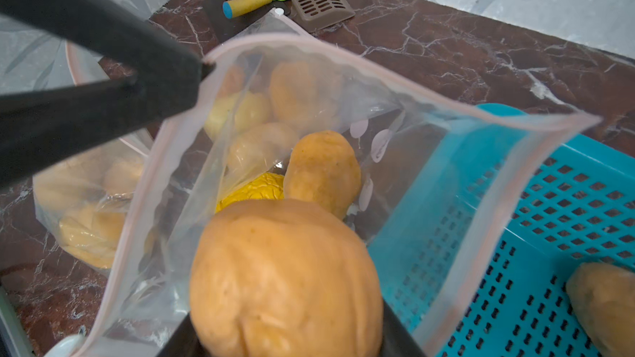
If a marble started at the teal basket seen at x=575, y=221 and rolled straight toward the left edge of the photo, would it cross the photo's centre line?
Yes.

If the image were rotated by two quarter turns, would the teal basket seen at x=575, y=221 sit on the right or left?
Left.

